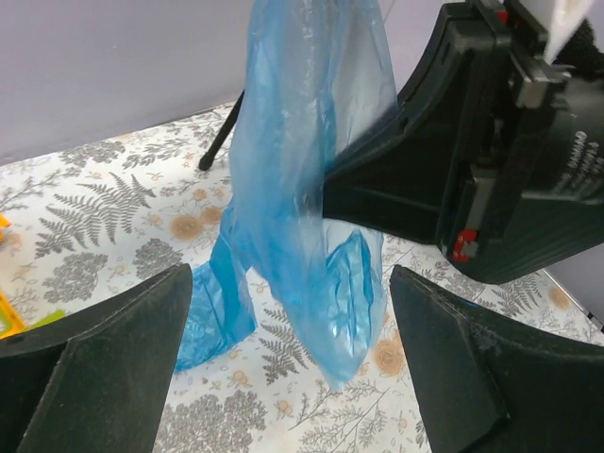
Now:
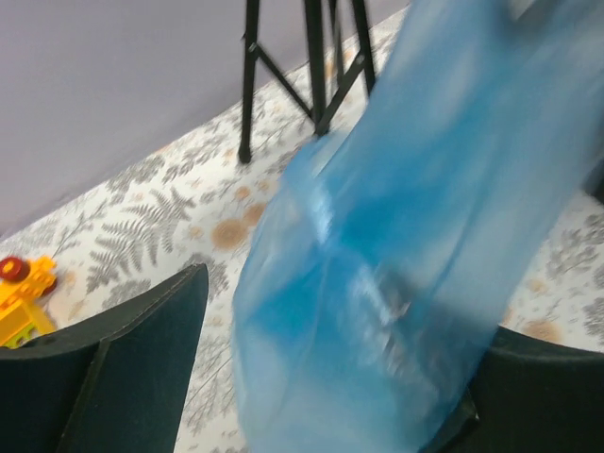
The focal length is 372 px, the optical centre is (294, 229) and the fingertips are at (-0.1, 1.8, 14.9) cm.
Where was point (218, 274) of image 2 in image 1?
[175, 259]
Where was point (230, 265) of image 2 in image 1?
[187, 254]
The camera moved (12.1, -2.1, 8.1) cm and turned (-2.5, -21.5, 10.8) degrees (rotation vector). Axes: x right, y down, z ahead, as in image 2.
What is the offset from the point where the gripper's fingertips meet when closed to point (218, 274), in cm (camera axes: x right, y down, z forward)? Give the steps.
In image 1: (175, 259)
Lens distortion: small
With the camera's turn undone = (175, 259) rotated by (2.5, 21.5, -10.8) degrees = (324, 250)
Shift in x = 324 - 218 = 106 px
Pixels from centre = 324 - 294 = 30 px
Depth = (focal length * move right - pixels from centre * move ahead) / shift = (372 * 12.1 - 30 * 8.1) / 106 = (4501.2 - 243) / 106 = 4258.2 / 106 = 40.2 cm
Right of the camera = (x - centre x) * depth / focal length = (218 - 294) * 40.2 / 372 = -8.2 cm
Down from the camera = (y - centre y) * depth / focal length = (274 - 229) * 40.2 / 372 = 4.9 cm
From the fingertips = (right, down, depth) - fingertips = (-8.2, 4.9, 40.2) - (-0.1, 1.8, 14.9) = (-8.1, 3.1, 25.3) cm
Between the fingers? no
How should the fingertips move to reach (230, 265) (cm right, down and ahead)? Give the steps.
In image 1: (187, 254)
Lens distortion: small
With the camera's turn undone = (187, 254) rotated by (2.5, 21.5, -10.8) degrees = (334, 243)
Shift in x = 334 - 230 = 104 px
Pixels from centre = 334 - 294 = 40 px
Depth = (focal length * move right - pixels from centre * move ahead) / shift = (372 * 12.1 - 40 * 8.1) / 104 = (4501.2 - 324) / 104 = 4177.2 / 104 = 40.2 cm
Right of the camera = (x - centre x) * depth / focal length = (230 - 294) * 40.2 / 372 = -6.9 cm
Down from the camera = (y - centre y) * depth / focal length = (265 - 229) * 40.2 / 372 = 3.9 cm
From the fingertips = (right, down, depth) - fingertips = (-6.9, 3.9, 40.2) - (-0.1, 1.8, 14.9) = (-6.8, 2.1, 25.3) cm
Between the fingers? no
